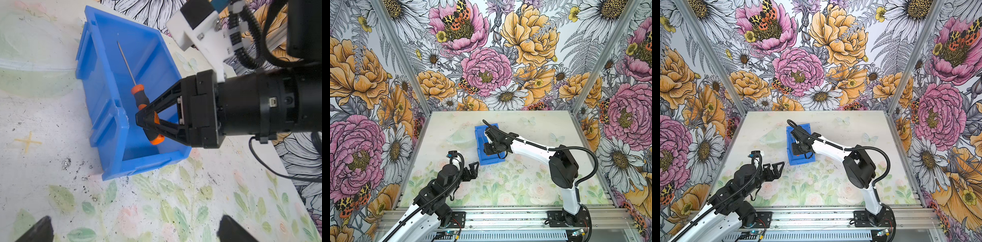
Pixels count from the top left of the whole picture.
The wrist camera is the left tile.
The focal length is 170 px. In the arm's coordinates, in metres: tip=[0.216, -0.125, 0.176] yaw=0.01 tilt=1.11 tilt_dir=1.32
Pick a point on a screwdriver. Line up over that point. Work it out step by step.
Screwdriver: at (136, 91)
Going straight down, the gripper lands at: (74, 241)
Gap right in the picture ≈ 0.032 m
Gap up in the picture ≈ 0.163 m
Picture right, in the arm's axes = (cos(yaw), sin(yaw)) = (cos(0.01), sin(0.01)) = (1.000, 0.010)
Picture up, in the arm's axes = (-sin(yaw), cos(yaw)) = (-0.010, 1.000)
Move = gap right × picture right + gap up × picture up = 0.032 × (1.000, 0.010) + 0.163 × (-0.010, 1.000) = (0.030, 0.163) m
Target = tip + move = (0.216, -0.125) + (0.030, 0.163) = (0.246, 0.038) m
Distance to move = √(0.030² + 0.163²) = 0.166 m
Lined up to begin with (within 0.02 m)? 0.166 ≥ 0.02, so no
